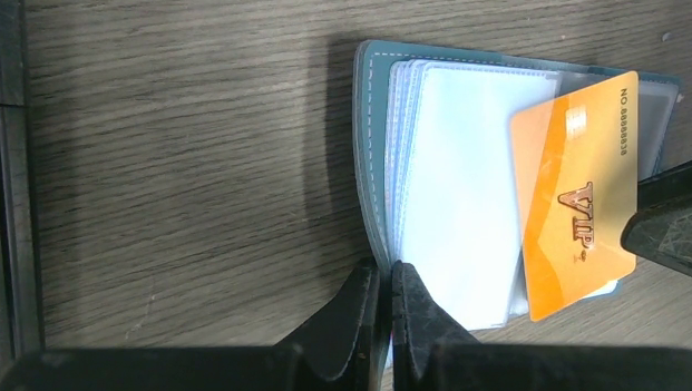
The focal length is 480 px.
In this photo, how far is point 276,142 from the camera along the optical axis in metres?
0.13

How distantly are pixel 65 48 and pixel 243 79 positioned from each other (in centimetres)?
3.8

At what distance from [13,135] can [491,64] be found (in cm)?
12.4

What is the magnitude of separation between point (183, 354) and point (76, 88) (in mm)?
98

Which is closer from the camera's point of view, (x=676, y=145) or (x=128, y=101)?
(x=128, y=101)

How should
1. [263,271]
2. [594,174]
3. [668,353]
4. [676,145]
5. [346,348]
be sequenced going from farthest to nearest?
[676,145] > [594,174] > [263,271] > [346,348] > [668,353]

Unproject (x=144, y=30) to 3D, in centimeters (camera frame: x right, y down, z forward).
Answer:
(-4.5, -3.7, 11.3)

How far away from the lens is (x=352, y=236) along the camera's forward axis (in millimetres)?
154

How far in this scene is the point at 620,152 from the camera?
16.5 cm

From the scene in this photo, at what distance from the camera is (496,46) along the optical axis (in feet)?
0.50

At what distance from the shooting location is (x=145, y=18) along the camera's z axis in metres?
0.11

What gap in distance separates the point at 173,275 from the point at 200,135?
0.04 m

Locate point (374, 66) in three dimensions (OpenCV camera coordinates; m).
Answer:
(0.008, -0.034, 0.129)

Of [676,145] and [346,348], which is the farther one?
[676,145]

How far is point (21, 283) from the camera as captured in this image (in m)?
0.10

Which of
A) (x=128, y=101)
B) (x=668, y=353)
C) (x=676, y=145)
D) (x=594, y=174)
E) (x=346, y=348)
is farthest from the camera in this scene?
(x=676, y=145)

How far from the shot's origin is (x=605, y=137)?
162 mm

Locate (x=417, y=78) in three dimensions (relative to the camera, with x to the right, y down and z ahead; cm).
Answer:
(2.0, -3.2, 13.3)

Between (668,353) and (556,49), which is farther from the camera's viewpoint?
(556,49)

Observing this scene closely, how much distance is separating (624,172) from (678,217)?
2.6 centimetres

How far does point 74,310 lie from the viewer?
0.13 metres

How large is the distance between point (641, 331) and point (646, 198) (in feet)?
0.39

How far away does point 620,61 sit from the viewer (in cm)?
17.7
